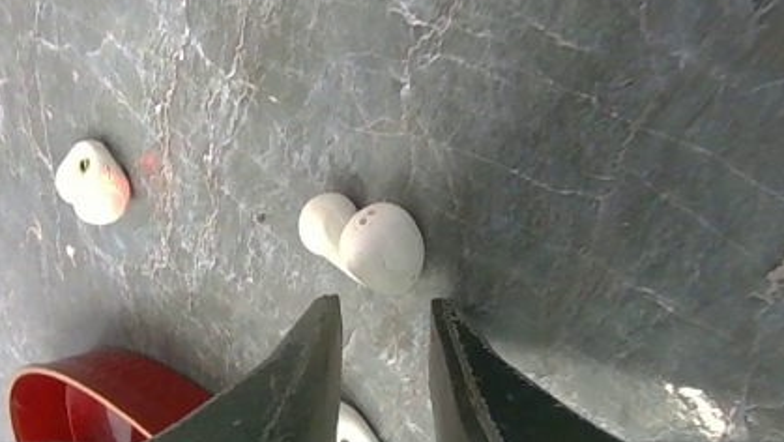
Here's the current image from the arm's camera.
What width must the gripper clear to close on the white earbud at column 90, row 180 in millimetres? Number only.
18
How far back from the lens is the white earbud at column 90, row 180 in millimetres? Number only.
210
